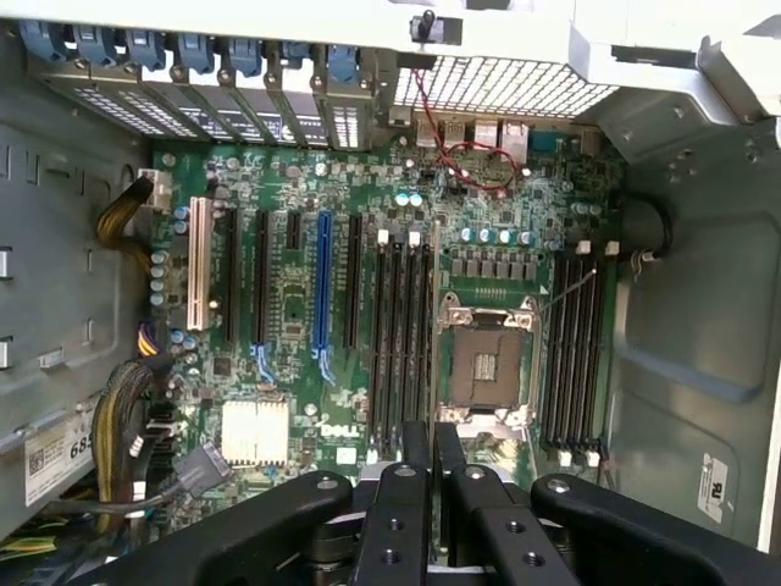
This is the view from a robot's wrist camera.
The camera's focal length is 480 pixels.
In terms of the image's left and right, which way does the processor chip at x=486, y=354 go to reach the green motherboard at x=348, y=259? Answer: left
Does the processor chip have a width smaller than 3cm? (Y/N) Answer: N
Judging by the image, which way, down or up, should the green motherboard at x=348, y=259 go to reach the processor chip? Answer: down
